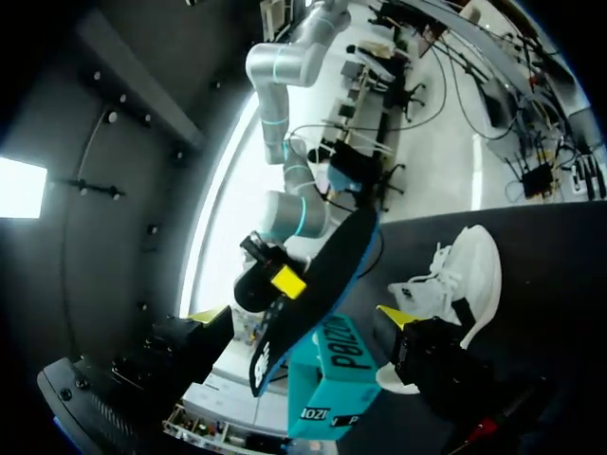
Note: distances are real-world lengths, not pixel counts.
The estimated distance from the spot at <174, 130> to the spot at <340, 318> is 275 cm.
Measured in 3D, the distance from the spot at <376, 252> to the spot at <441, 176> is 134 cm.
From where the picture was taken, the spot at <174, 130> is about 195 cm away.
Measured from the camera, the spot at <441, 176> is 144 cm away.
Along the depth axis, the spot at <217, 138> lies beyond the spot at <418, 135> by 104 cm.
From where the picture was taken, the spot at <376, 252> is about 70 cm away.
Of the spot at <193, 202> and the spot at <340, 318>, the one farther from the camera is the spot at <193, 202>.
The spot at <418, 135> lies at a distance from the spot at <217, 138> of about 316 cm.
